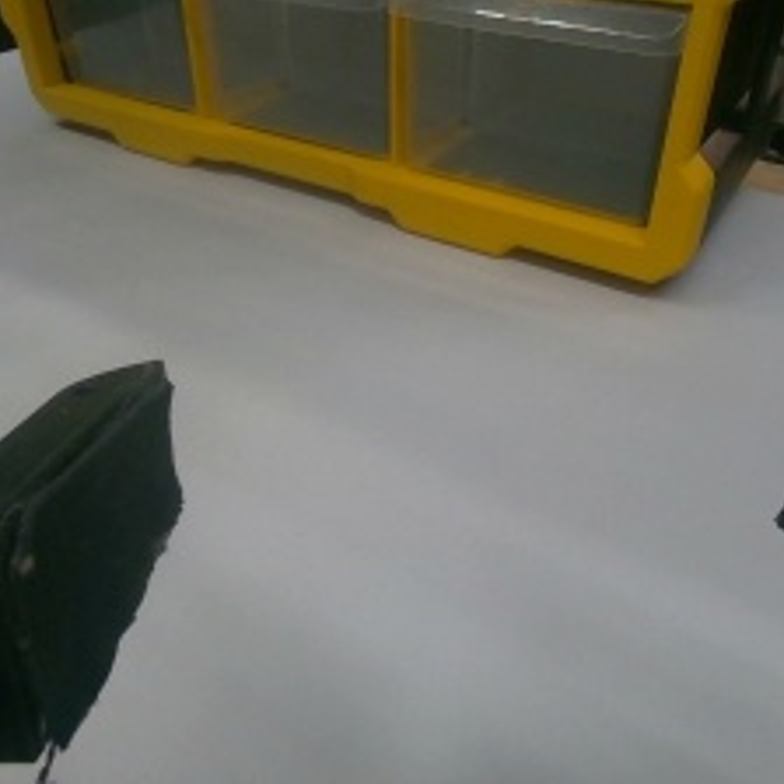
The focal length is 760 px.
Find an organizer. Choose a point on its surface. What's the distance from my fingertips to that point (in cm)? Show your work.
Where the fingertips would meet: at (465, 407), depth ≈ 11.2 cm
Organizer: at (512, 89), depth ≈ 29.7 cm
Ahead = object depth - fingertip depth = 29.7 - 11.2 = 18.5 cm
Right of the fingertips ≈ 3.3 cm
Down from the fingertips ≈ -11.4 cm
Total distance = sqrt(ahead^2 + right^2 + down^2) = sqrt(18.5^2 + 3.3^2 + (-11.4)^2) = 22.0 cm
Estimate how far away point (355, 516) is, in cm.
21.1
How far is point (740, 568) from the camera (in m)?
0.20
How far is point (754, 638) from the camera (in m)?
0.18
